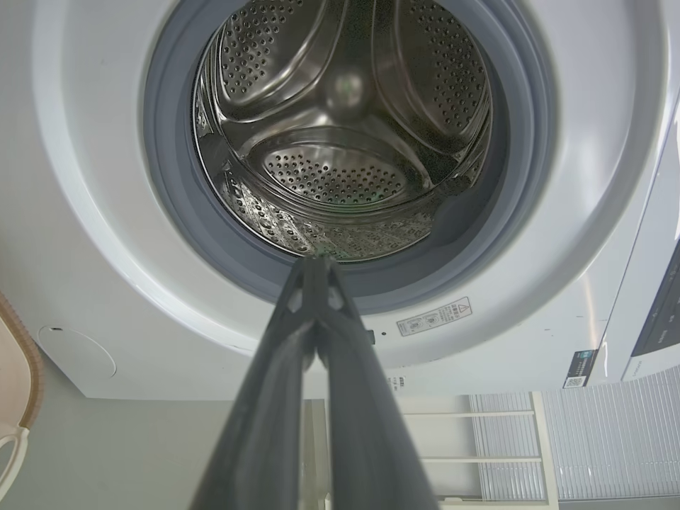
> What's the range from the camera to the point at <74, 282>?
38.1 centimetres.
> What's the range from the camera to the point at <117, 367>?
47.1 centimetres.
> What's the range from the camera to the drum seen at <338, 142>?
67.3 centimetres.
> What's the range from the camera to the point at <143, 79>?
27.3 centimetres.
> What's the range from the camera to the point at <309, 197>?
75.1 centimetres.
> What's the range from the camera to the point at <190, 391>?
48.6 centimetres.
